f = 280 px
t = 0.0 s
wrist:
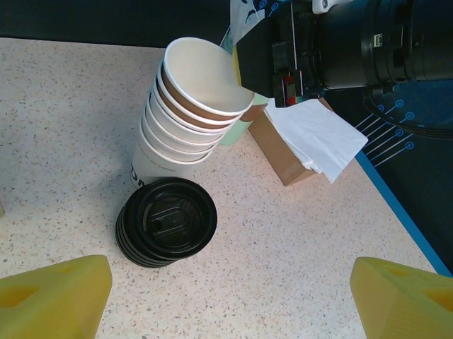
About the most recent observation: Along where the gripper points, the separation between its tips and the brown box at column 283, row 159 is 37.5 centimeters.
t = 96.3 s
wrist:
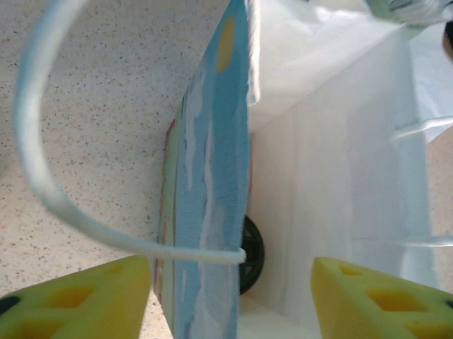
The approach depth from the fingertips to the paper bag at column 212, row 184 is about 6.6 centimeters.
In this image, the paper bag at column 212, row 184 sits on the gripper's left.
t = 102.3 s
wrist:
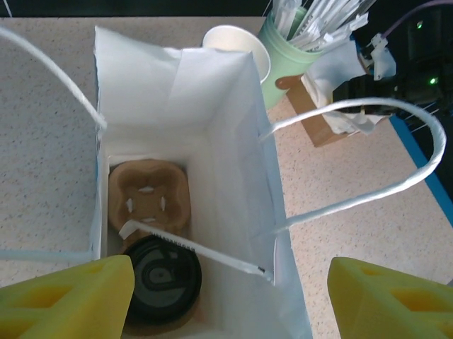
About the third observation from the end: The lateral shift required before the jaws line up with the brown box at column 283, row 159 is 9.2 centimeters right.
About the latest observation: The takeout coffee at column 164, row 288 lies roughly 20.6 centimeters from the fingertips.
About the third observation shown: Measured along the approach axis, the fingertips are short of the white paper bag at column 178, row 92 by 16.6 centimeters.
